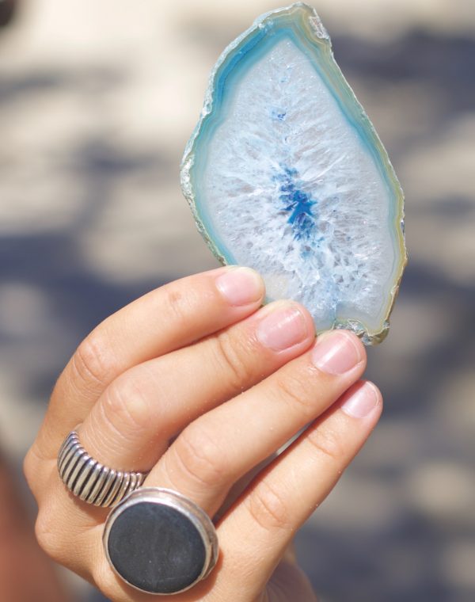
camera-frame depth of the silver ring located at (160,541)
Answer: I'd estimate 26.3 centimetres.
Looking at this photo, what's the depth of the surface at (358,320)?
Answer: Around 28.7 centimetres.
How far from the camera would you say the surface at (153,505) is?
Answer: Roughly 26.2 centimetres.
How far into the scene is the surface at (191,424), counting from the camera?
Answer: It's roughly 27.3 centimetres from the lens.
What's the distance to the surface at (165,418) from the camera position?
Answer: Approximately 27.4 centimetres.
